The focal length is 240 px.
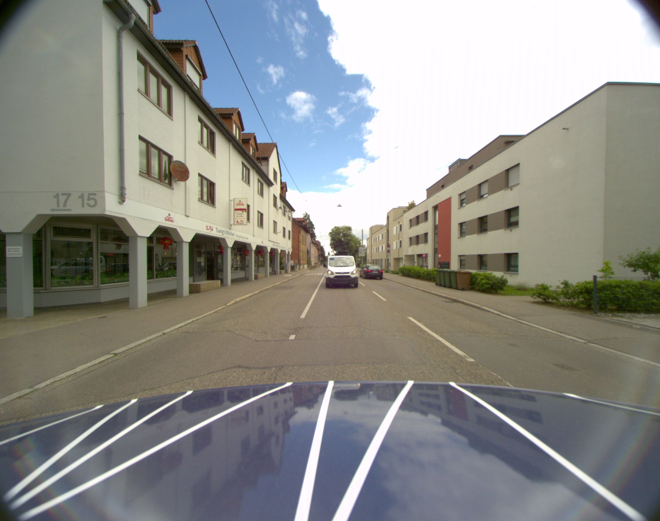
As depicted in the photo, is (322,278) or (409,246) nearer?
(322,278)

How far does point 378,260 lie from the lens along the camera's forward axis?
202 ft

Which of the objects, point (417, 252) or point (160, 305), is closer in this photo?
point (160, 305)

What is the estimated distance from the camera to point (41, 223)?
694 cm

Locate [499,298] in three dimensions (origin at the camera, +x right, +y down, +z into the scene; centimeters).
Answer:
(763, 172, 1054)

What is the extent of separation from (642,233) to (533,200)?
473 centimetres

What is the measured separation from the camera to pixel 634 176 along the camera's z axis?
407 inches

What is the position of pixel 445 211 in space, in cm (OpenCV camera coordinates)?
(1236, -525, 2524)

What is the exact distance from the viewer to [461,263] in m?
22.3

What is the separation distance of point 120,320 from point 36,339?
5.50 feet

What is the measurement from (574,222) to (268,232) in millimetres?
21185

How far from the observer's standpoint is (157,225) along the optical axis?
344 inches

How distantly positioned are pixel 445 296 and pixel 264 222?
16322 mm

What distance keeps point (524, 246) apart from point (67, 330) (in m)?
20.9

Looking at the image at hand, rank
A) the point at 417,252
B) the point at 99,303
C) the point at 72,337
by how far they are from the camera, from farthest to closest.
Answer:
the point at 417,252 > the point at 99,303 > the point at 72,337

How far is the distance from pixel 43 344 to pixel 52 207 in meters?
4.06

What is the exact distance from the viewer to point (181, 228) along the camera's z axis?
398 inches

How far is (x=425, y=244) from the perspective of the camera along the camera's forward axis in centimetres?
3055

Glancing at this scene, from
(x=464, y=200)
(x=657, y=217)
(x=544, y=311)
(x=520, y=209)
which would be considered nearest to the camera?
(x=544, y=311)

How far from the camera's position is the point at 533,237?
552 inches

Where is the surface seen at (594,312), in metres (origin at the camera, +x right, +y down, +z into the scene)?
(7.60, 1.51, 6.69)

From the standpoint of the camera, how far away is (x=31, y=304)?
705 cm

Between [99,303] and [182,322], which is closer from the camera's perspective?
[182,322]
